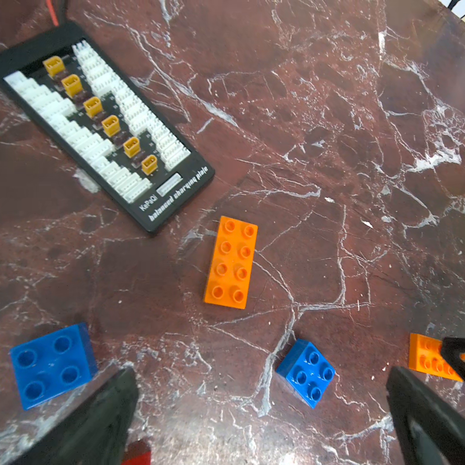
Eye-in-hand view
1. To find the small blue lego brick at (54, 362) in a copy of this photo flipped top-to-bottom, should you look on the right or left?
Left.
2. Scanning the image from right to left, is the orange brick at (227, 289) passed before the small blue lego brick at (54, 362)?
Yes.
